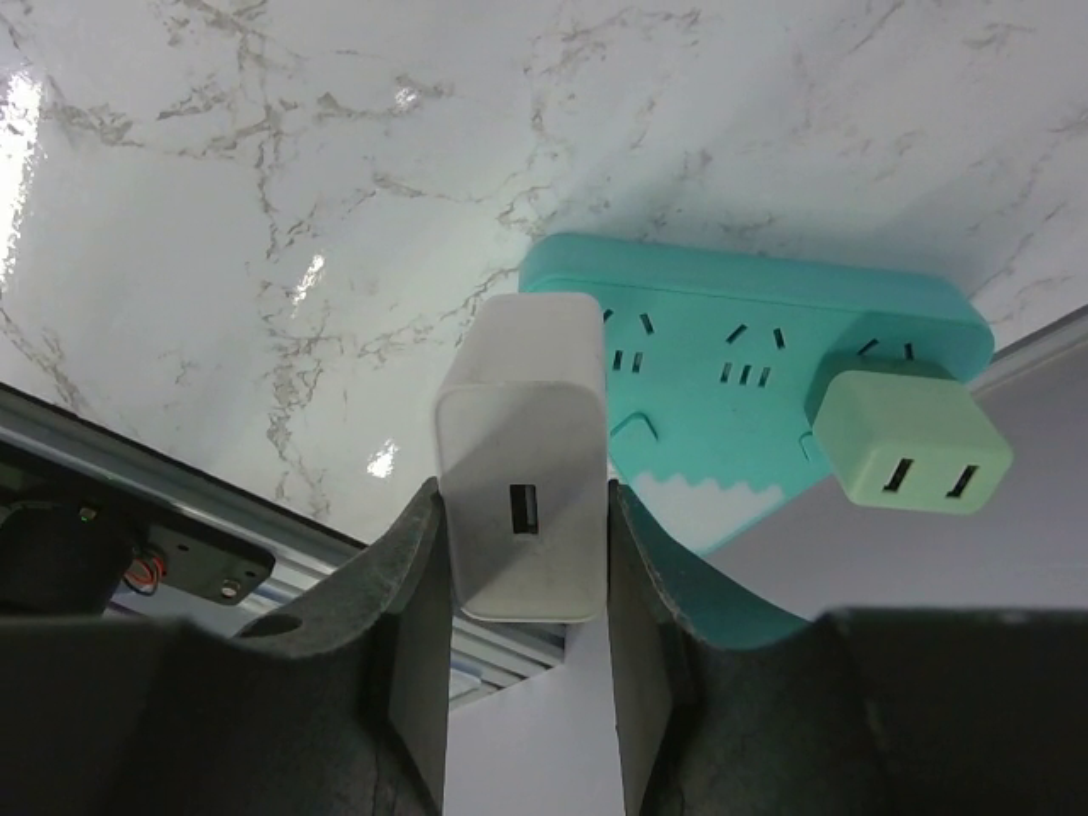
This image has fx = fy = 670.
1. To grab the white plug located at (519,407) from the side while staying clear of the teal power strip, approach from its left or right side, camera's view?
left
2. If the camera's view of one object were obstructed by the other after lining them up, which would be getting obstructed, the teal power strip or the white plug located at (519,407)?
the teal power strip
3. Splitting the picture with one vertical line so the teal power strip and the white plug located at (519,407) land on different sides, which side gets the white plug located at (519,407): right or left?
left
